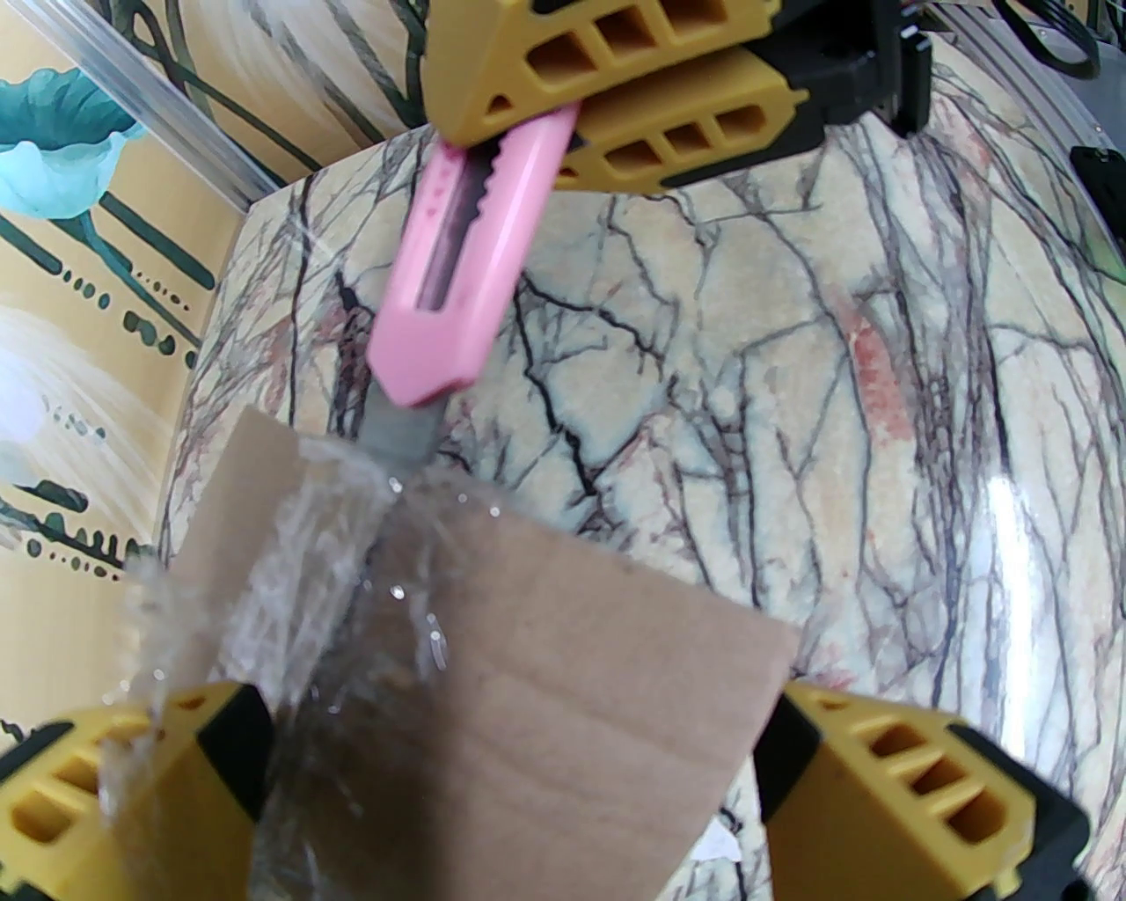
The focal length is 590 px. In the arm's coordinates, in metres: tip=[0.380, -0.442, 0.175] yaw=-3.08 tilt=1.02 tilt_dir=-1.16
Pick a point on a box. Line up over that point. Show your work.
Box: pixel (545, 704)
Spot straight below the gripper: (481, 703)
Error right in the image ~ 0.011 m
Error up in the image ~ -0.001 m
Image right, in the arm's axes = (cos(yaw), sin(yaw)) = (cos(-3.08), sin(-3.08)) = (-0.998, -0.062)
Image up, in the arm's axes = (-sin(yaw), cos(yaw)) = (0.062, -0.998)
Move = error right * image right + error up * image up = 0.011 * (-0.998, -0.062) + (-0.001) * (0.062, -0.998) = (-0.011, 0.000) m
Target = tip + move = (0.380, -0.442) + (-0.011, 0.000) = (0.369, -0.442) m
Length of the move = sqrt((-0.011)**2 + 0.000**2) = 0.011 m
Lined up before moving (within 0.02 m)? 0.011 < 0.02, so yes
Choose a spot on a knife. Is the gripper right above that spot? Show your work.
Knife: pixel (457, 264)
Spot straight below the gripper: (481, 703)
Error right in the image ~ 0.009 m, ignoring height (the point only appears left of the landing spot because of the viewpoint)
Error up in the image ~ 0.070 m
Image right, in the arm's axes = (cos(yaw), sin(yaw)) = (cos(-3.08), sin(-3.08)) = (-0.998, -0.062)
Image up, in the arm's axes = (-sin(yaw), cos(yaw)) = (0.062, -0.998)
Move = error right * image right + error up * image up = 0.009 * (-0.998, -0.062) + 0.070 * (0.062, -0.998) = (-0.005, -0.070) m
Target = tip + move = (0.380, -0.442) + (-0.005, -0.070) = (0.375, -0.512) m
Length of the move = sqrt((-0.005)**2 + (-0.070)**2) = 0.070 m
Lined up (within 0.02 m)? 0.070 >= 0.02, so no
